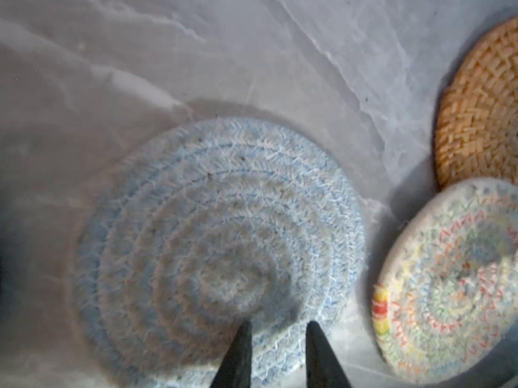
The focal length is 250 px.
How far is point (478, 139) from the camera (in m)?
0.119
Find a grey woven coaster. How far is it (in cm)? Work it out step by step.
Position in the image: (217, 246)
Endpoints: (98, 199), (331, 324)
Size in the image = sqrt((331 - 98)^2 + (324 - 199)^2) = 264 px
Actual size ≈ 10.2 cm
Depth = focal length * actual size / size in the image = 250 * 10.2 / 264 = 9.7 cm
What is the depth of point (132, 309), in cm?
8.3
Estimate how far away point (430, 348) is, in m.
0.131
